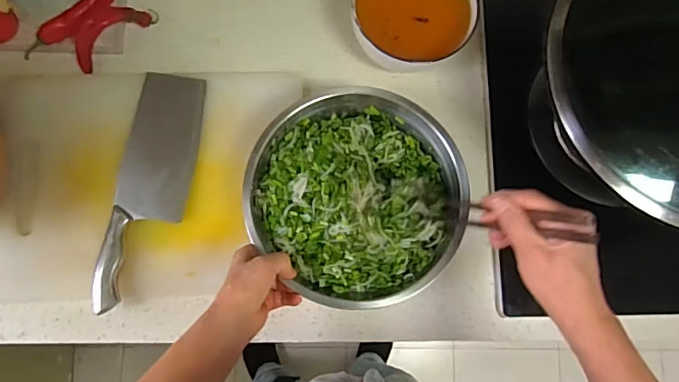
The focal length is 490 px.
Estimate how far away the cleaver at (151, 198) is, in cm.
60.3
